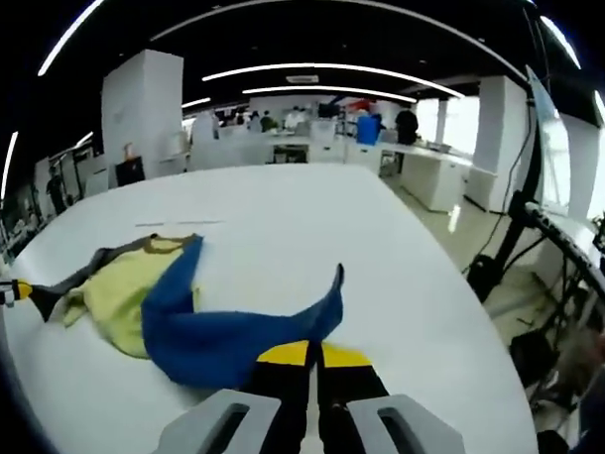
Q1. Estimate how far from the lens the point at (x=408, y=81) is. Use m. Number only.
A1. 4.211

Q2. What is the depth value of the point at (x=431, y=117) in m? Number only.
A2. 4.064

Q3. Report the point-to-point distance between the point at (x=252, y=382) and the point at (x=192, y=268). Use m. Number only.
A3. 0.276

Q4. The point at (x=311, y=198) or the point at (x=192, y=268): which one is farther away from the camera?
A4. point at (x=311, y=198)

Q5. What distance is the point at (x=279, y=220) from the camera at in m? Number only.
A5. 0.425

Q6. Find the distance between the point at (x=292, y=298) and the camera. Use m. Number only.
A6. 0.245

Q7. Less than 0.03m from the camera: is that where the point at (x=252, y=382) is? Answer yes or no.
A7. no

